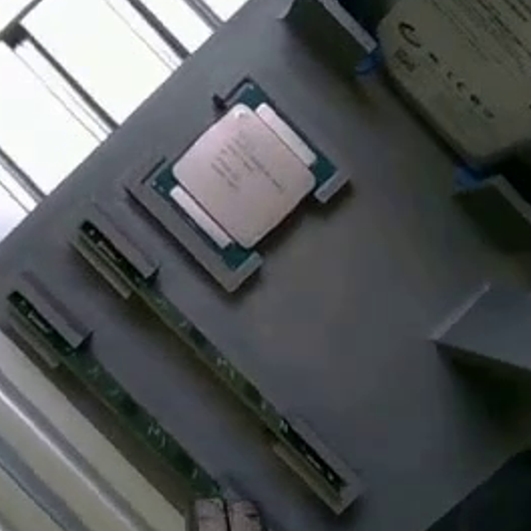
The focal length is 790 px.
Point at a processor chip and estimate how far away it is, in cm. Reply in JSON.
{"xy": [246, 175], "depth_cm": 29.0}
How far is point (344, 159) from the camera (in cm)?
29.4
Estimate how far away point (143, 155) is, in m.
0.30
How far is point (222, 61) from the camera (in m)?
0.30
